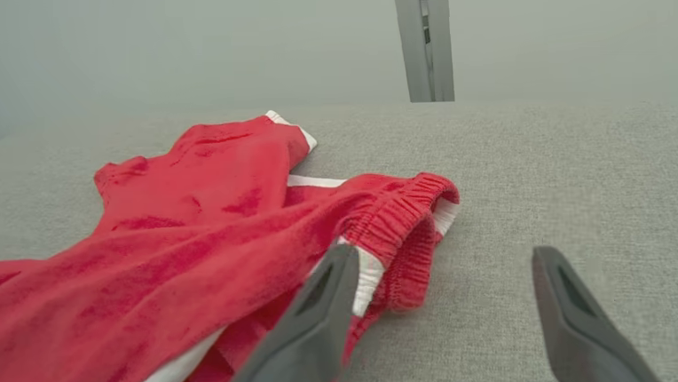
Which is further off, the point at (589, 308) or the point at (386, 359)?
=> The point at (386, 359)
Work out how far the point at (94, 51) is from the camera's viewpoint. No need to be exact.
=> 35 inches
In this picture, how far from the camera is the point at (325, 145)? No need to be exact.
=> 14 inches
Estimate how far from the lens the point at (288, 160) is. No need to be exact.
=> 12 inches
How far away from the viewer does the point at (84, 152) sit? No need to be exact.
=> 19 inches
